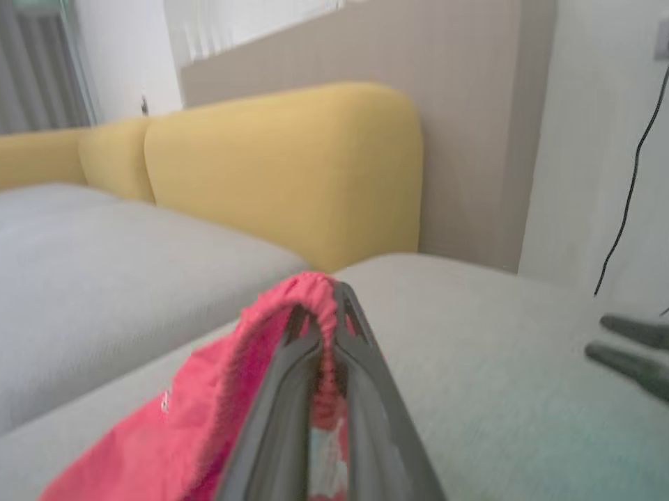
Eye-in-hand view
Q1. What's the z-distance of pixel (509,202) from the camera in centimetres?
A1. It's 86.1 centimeters away.

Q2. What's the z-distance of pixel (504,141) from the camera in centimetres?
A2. It's 75.8 centimeters away.

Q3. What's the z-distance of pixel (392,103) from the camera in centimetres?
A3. It's 75.4 centimeters away.

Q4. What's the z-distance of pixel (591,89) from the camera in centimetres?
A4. It's 82.4 centimeters away.

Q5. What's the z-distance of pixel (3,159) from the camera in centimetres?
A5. It's 198.4 centimeters away.

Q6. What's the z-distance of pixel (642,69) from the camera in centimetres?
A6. It's 74.7 centimeters away.

